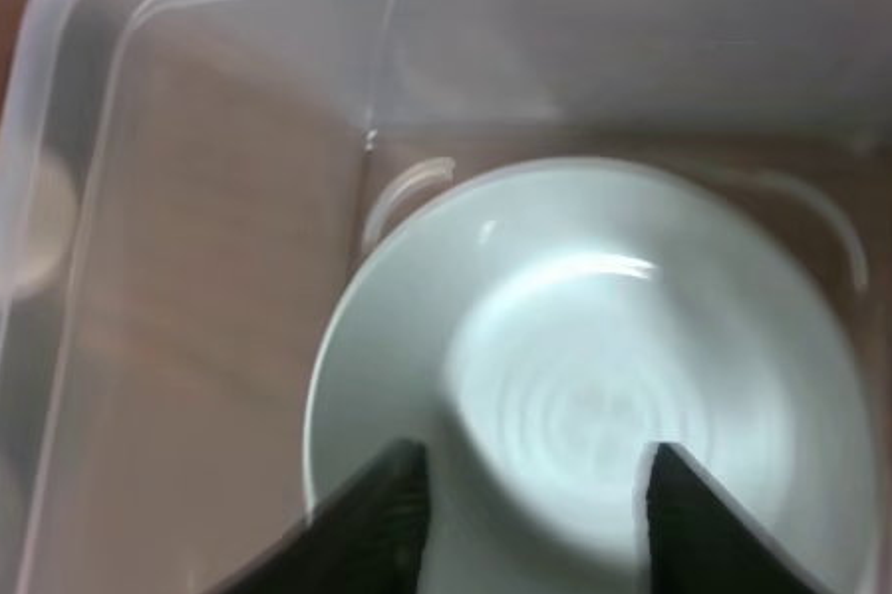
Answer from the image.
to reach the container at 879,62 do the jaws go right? Yes
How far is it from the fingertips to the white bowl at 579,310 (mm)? 89
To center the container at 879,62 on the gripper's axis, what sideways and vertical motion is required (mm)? right 85 and up 49
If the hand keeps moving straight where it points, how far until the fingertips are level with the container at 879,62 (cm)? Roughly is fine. 9
